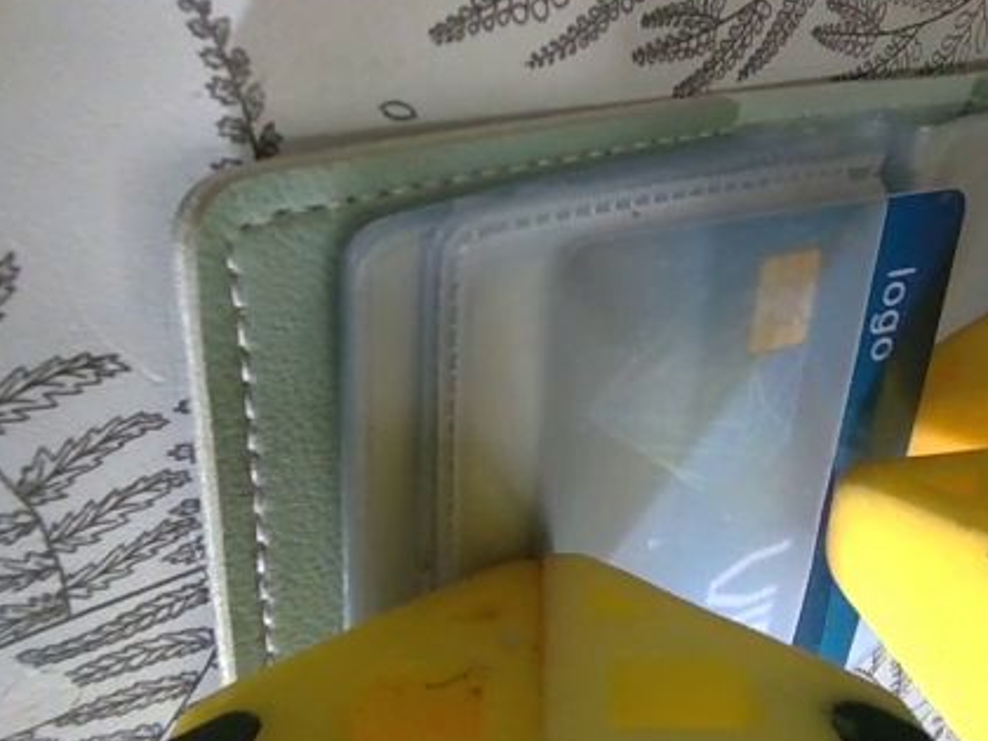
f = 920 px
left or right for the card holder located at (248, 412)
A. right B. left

B

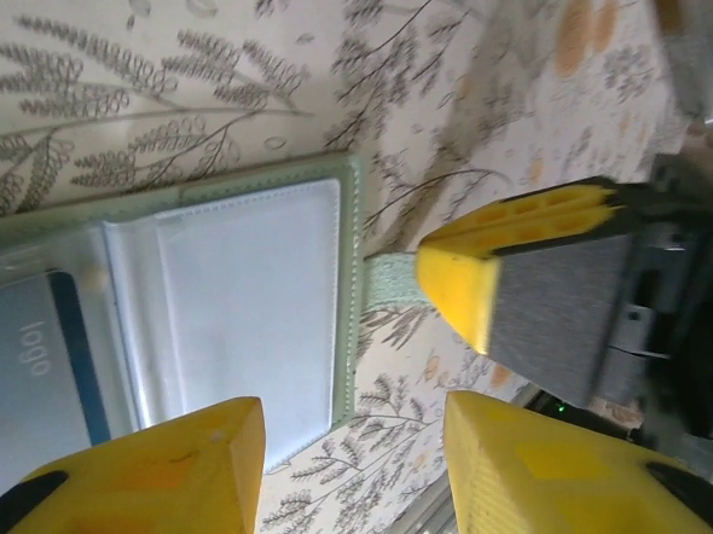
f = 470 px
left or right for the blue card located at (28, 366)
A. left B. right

A

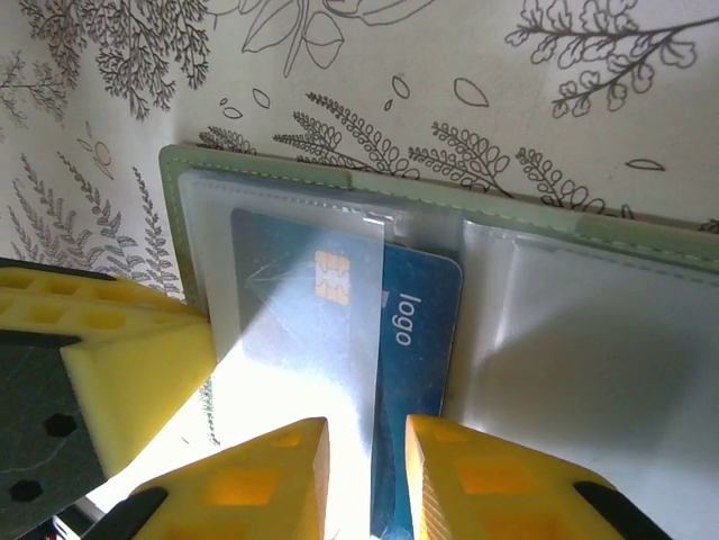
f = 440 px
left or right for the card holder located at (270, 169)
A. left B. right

A

